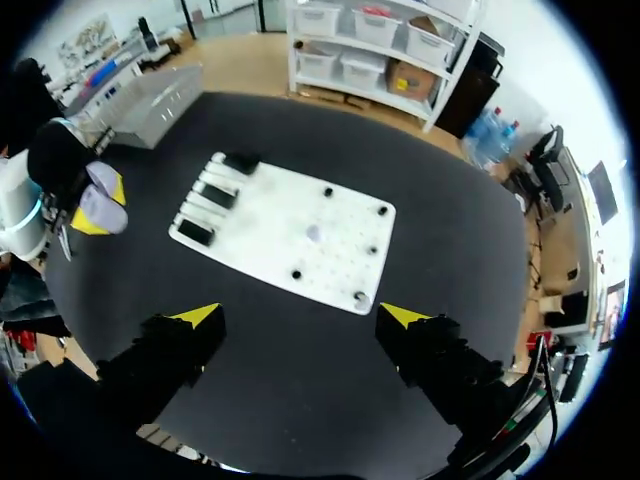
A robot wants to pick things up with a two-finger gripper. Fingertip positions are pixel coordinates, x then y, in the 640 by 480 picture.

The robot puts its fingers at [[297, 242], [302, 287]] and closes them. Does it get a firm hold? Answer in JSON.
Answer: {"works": false, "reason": "slips"}

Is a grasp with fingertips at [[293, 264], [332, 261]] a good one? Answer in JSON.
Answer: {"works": false, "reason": "misses"}

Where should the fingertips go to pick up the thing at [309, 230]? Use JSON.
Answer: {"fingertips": [[298, 242], [325, 235]]}

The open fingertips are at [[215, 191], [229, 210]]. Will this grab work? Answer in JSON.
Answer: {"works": false, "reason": "too_narrow"}

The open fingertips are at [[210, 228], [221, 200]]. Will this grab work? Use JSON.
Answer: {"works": false, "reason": "finger_hits_object"}

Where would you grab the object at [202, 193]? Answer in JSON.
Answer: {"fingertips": [[215, 213], [228, 187]]}

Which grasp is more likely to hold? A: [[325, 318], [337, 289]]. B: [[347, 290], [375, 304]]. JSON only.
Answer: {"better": "B", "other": "misses"}

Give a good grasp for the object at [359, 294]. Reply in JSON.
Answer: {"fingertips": [[358, 309], [366, 285]]}

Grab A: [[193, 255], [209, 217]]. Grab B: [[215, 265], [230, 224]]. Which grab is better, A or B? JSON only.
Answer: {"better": "A", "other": "slips"}

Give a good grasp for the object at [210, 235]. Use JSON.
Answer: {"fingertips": [[193, 250], [205, 221]]}

